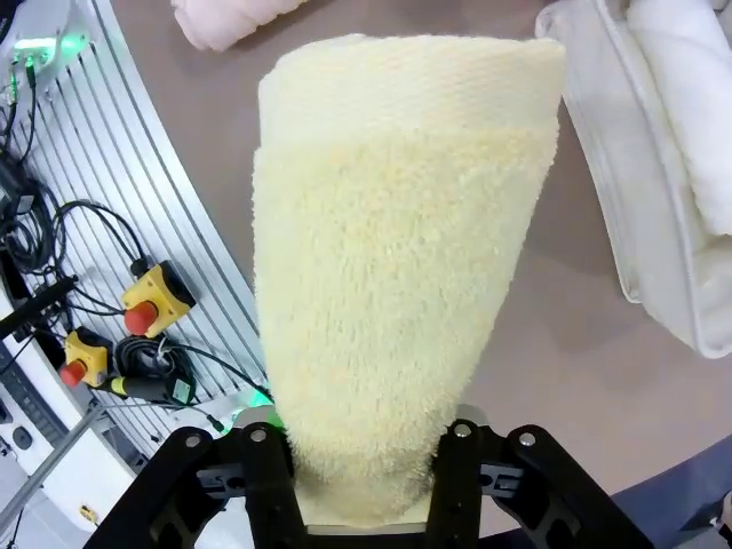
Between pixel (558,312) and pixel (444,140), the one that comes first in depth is pixel (444,140).
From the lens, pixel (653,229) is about 238 millimetres away.
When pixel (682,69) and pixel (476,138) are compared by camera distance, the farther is pixel (682,69).
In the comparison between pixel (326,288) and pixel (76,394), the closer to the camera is pixel (326,288).
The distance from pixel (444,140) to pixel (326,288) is 40 millimetres.
